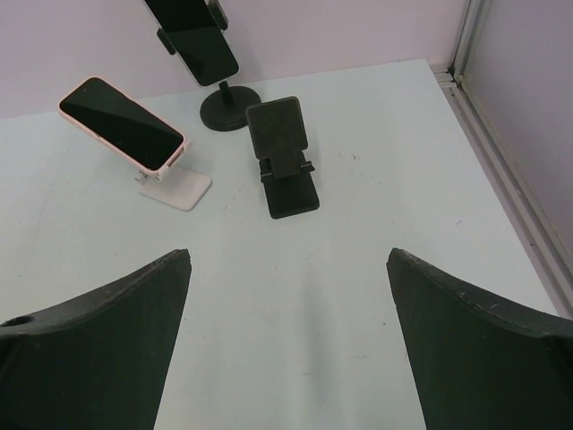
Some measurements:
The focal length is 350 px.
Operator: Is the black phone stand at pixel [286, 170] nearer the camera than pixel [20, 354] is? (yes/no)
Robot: no
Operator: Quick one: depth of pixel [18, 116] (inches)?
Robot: The depth is 27.9in.
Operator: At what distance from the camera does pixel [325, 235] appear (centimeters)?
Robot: Approximately 45.5cm.
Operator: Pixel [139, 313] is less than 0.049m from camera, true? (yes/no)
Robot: no
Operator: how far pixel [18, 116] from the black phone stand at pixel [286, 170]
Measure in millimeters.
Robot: 629mm
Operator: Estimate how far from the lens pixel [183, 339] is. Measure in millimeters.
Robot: Maybe 399mm.
